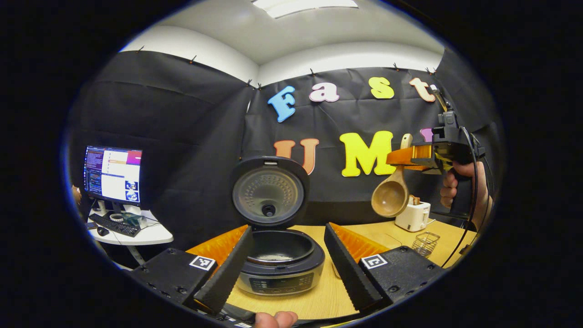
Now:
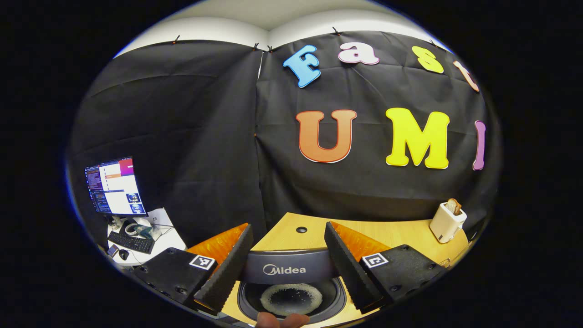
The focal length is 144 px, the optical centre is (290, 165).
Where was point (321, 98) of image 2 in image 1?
[293, 130]
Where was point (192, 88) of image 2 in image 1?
[197, 111]
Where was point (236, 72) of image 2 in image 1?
[231, 105]
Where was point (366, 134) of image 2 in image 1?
[326, 155]
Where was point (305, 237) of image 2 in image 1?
hidden
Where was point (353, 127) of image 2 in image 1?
[316, 151]
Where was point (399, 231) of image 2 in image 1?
[365, 230]
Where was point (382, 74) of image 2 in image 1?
[339, 109]
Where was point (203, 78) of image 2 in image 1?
[206, 105]
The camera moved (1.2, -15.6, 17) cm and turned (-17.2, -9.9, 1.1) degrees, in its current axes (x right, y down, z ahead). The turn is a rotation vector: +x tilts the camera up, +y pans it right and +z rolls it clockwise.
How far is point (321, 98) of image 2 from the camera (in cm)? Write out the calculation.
In image 1: (293, 130)
Lens distortion: too large to triangulate
Estimated depth: about 64.2 cm
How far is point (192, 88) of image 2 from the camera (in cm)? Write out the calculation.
In image 1: (197, 111)
Lens distortion: too large to triangulate
Estimated depth: about 52.0 cm
